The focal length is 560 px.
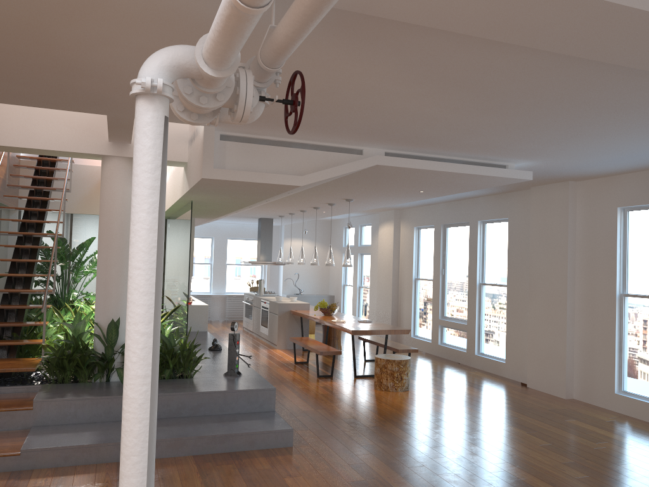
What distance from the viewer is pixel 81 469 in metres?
4.17

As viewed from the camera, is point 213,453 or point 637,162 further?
point 637,162

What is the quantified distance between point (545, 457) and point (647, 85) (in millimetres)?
3102

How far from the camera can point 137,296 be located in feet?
5.80

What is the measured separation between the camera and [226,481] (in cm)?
404

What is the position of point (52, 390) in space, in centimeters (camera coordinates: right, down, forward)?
(-244, 132, 504)

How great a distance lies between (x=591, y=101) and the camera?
145 inches

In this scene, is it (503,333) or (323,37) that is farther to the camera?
(503,333)

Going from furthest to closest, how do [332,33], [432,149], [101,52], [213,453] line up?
[432,149] → [213,453] → [101,52] → [332,33]

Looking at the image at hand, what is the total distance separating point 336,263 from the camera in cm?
1470

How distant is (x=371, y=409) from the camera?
617cm

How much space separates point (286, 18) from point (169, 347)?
452 centimetres

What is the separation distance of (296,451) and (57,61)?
342 cm

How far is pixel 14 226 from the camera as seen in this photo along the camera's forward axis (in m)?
9.01

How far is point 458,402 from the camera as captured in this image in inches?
259

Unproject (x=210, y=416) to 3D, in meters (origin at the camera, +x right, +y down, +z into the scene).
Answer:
(-1.04, 1.58, 5.13)

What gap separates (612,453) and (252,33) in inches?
182

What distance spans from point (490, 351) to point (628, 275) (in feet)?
9.02

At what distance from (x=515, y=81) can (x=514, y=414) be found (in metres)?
4.09

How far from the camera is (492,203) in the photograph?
28.4 feet

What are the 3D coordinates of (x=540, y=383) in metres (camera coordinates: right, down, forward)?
(2.82, 1.83, 7.35)

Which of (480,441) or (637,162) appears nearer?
(480,441)

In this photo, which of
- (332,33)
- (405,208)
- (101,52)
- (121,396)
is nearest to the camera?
(332,33)
